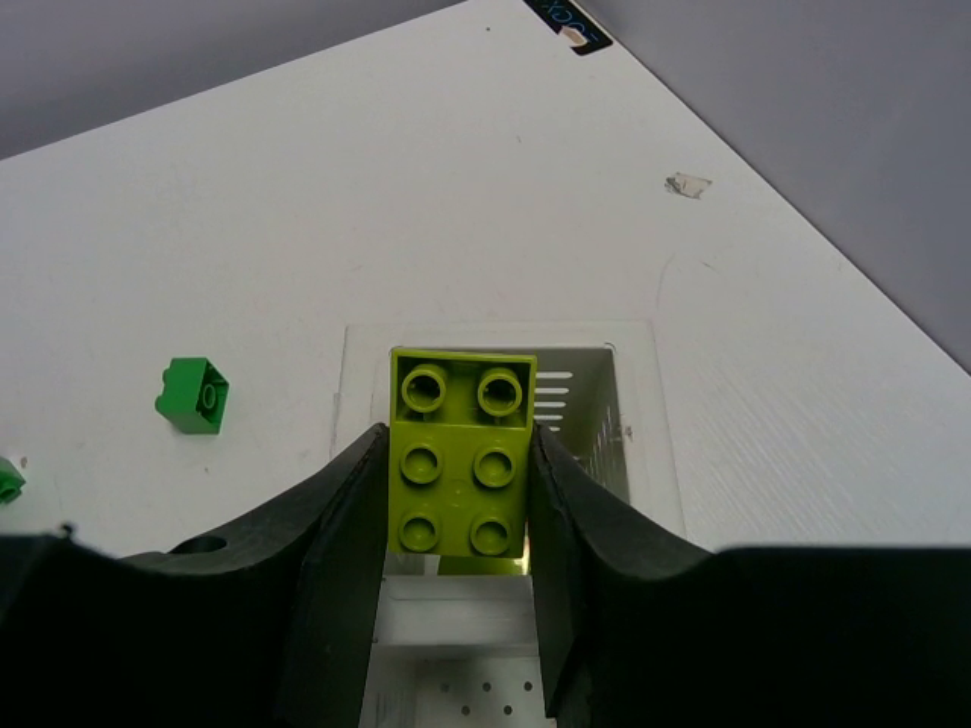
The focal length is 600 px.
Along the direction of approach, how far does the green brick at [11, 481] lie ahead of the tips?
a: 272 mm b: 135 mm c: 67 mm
c: 67 mm
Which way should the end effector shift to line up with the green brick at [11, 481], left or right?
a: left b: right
a: left
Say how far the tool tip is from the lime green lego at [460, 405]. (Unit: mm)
12 mm
